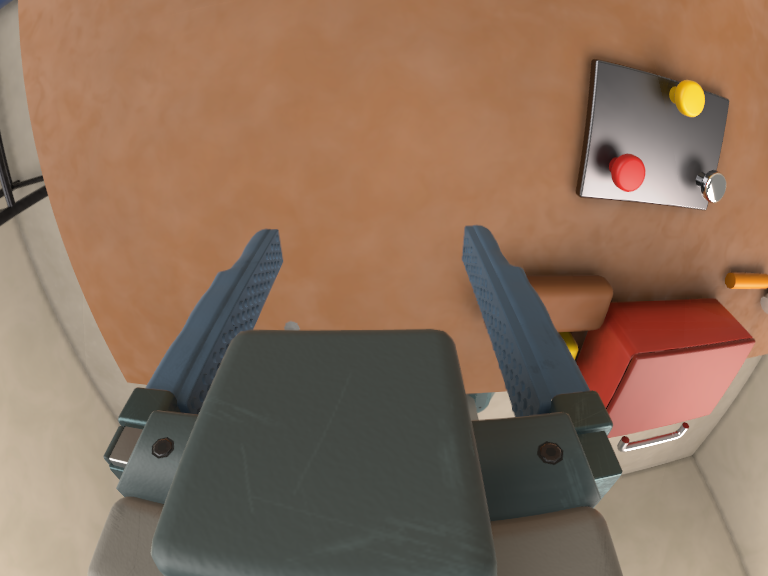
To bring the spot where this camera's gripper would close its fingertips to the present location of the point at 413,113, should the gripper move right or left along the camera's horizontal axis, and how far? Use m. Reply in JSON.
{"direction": "right", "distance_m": 0.030}

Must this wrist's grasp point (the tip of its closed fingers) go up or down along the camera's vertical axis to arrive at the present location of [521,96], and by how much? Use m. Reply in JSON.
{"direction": "up", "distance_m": 0.142}

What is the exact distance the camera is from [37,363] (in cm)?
126.3

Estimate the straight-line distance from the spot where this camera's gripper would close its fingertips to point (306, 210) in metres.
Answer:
0.190

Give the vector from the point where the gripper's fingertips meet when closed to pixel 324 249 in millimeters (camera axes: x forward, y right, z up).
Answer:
(193, -51, 17)

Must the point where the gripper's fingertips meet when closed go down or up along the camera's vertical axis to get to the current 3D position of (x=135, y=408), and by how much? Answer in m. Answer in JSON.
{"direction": "down", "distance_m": 0.047}

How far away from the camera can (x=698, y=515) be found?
175.7 centimetres

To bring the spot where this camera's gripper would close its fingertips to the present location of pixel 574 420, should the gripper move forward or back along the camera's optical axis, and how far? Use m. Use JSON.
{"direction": "back", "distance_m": 0.096}

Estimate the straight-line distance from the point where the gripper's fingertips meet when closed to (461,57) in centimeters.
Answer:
20.4

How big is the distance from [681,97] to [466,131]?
0.203 meters

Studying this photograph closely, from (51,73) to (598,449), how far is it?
0.495 m

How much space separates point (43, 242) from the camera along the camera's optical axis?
1.205 meters

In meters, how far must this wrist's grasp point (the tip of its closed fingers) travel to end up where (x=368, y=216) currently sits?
0.181

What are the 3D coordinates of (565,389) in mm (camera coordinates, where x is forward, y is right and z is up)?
(80, 42, -24)

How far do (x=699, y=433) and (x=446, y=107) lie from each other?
3120 millimetres

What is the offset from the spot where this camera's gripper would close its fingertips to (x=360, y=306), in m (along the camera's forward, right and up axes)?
(0.229, -0.019, -0.039)

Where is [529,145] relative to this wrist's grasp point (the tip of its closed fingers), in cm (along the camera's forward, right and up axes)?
(13.7, 13.3, 10.5)

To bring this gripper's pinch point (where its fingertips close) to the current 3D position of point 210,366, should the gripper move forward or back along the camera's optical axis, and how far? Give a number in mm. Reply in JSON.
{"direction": "back", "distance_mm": 74}

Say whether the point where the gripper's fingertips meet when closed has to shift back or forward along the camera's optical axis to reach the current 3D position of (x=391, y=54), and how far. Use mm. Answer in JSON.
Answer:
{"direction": "forward", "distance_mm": 99}

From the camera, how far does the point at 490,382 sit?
1.508ft
